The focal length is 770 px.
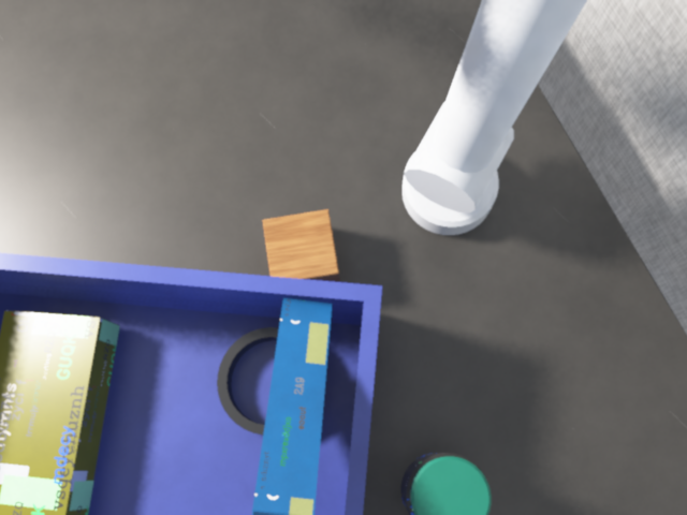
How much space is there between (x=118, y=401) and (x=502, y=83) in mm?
445

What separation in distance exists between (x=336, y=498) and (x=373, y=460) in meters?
0.045

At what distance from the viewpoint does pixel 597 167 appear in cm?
92.8

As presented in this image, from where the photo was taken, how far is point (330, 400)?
0.686m

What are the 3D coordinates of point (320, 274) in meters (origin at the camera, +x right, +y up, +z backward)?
(-0.020, -0.014, -0.658)

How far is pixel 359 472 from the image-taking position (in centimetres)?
55.8

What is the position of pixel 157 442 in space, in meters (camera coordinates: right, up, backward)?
(-0.165, -0.164, -0.682)

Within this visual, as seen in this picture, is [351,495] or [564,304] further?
[564,304]

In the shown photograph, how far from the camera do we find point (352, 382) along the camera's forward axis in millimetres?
690

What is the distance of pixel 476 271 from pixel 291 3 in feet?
1.095

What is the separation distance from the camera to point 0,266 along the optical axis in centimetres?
60.4

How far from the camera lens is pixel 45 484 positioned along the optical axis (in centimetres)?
62.9

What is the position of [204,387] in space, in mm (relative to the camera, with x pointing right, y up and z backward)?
(-125, -117, -692)

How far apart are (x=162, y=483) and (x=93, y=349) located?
13.2cm

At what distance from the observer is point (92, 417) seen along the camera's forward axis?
0.658 metres

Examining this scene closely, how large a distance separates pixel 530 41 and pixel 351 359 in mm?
368

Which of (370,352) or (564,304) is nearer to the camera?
(370,352)

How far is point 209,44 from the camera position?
2.559 feet

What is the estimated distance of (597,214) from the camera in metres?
0.724

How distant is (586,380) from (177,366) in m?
0.368
